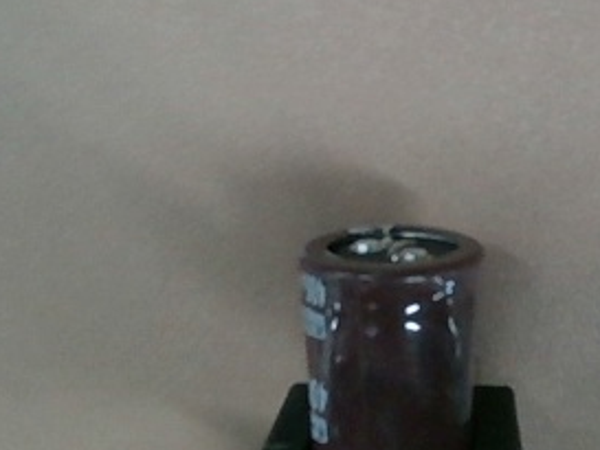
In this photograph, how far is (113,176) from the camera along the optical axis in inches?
6.62

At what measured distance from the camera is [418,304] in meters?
0.131

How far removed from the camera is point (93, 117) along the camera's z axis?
0.166 metres

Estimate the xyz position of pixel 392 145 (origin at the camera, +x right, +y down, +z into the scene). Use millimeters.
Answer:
(17, -15, 157)

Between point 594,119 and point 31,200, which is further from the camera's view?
point 31,200

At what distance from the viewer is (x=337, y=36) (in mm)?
154

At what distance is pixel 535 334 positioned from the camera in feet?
0.531

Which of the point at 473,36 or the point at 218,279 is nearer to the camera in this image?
the point at 473,36

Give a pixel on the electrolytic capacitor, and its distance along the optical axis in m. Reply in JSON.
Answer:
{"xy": [385, 422], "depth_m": 0.135}

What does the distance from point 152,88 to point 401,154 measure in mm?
47

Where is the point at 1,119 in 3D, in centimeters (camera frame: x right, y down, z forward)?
(-5.5, -2.0, 16.9)

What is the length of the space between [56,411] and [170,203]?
0.049m

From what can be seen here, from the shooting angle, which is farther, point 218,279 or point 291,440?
point 218,279

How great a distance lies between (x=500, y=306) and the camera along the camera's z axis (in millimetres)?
162

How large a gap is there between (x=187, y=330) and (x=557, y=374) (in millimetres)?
72

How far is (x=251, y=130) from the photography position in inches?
6.34

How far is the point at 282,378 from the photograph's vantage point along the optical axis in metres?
0.173

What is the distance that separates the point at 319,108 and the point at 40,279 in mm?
64
